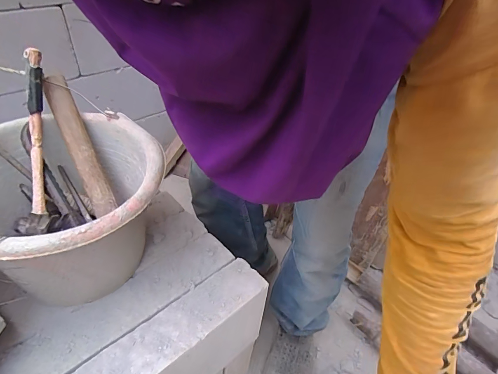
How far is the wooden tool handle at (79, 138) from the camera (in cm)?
49.5
